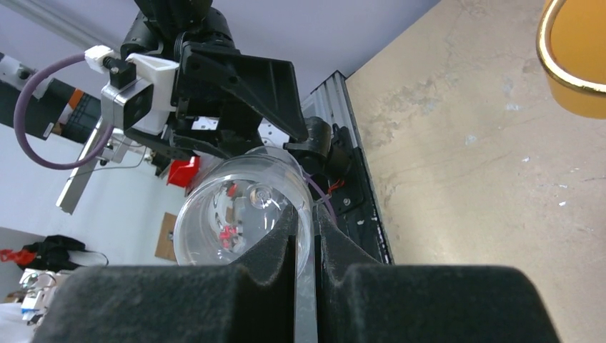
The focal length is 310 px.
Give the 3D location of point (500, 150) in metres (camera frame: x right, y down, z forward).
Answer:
(0.269, -0.037, 0.432)

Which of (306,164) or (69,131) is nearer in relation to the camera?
(306,164)

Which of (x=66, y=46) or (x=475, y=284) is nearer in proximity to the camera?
(x=475, y=284)

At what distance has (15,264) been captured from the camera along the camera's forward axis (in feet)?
6.58

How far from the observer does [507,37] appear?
49.0cm

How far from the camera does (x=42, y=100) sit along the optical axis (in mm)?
952

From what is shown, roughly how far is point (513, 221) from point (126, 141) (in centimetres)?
118.8

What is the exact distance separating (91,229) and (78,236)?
108 mm

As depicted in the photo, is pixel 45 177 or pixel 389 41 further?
pixel 45 177

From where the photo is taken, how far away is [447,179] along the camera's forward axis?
473 millimetres

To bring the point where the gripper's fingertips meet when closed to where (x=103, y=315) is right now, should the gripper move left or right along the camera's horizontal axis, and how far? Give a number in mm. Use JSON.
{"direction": "left", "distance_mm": 19}

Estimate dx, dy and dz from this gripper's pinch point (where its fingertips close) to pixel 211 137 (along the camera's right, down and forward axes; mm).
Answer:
(-105, -58, 191)

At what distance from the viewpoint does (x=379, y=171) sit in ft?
1.90

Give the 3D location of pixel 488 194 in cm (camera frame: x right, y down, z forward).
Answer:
(24.6, 2.4, 42.2)

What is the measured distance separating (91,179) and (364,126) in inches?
108.11

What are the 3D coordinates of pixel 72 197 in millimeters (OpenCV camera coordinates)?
(-799, 70, 1037)

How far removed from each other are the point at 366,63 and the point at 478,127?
0.35 meters

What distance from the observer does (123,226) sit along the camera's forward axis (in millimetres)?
2581

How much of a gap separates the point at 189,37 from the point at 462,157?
1.328 ft

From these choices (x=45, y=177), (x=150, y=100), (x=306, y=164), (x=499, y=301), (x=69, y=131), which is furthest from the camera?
(x=69, y=131)

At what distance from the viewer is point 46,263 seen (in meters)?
2.06

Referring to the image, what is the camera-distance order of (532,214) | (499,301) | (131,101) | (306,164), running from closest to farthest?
(499,301), (131,101), (532,214), (306,164)

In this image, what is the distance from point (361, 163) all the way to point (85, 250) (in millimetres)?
2452

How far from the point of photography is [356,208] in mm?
577

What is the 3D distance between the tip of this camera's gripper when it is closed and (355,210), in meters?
0.44

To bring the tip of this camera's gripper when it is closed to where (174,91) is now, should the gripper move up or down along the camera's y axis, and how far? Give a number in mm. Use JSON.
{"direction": "up", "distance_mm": 100}

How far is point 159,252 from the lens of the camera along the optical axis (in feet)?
8.85
